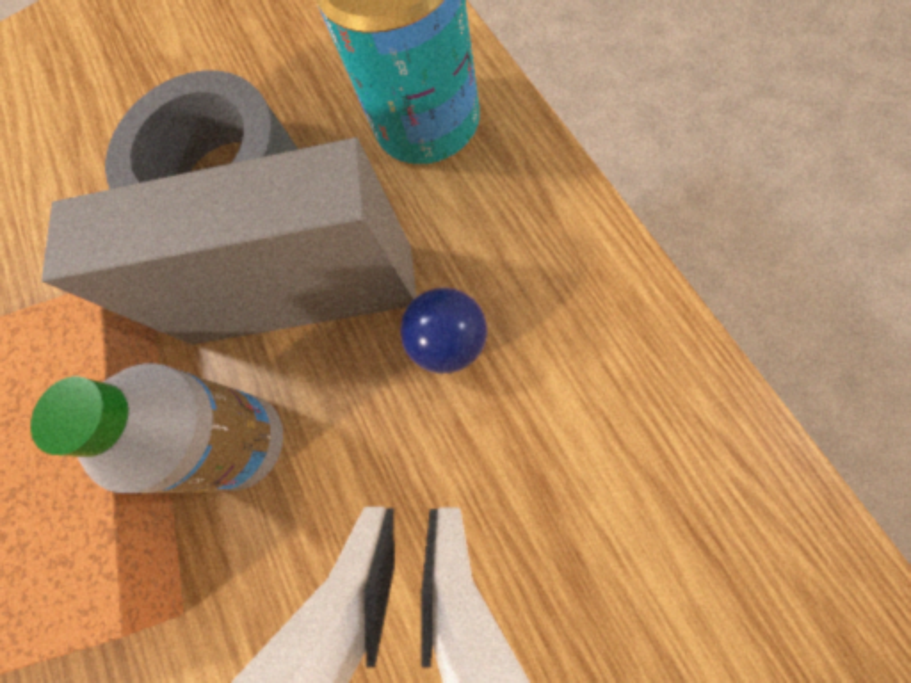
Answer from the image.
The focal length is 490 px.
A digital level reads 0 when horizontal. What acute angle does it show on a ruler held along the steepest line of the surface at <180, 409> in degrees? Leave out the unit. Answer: 56
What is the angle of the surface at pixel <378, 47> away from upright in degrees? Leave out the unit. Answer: 0
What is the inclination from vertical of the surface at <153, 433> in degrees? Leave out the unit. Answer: 34
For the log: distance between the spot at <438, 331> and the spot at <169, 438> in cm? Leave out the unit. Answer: 12.8
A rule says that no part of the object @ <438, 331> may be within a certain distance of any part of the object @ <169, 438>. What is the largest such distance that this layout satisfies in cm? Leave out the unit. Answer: 8.9
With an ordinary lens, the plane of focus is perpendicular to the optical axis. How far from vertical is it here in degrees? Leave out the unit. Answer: 72
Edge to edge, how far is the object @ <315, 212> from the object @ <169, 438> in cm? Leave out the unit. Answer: 3.8
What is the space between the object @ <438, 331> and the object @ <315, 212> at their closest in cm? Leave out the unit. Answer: 0.8
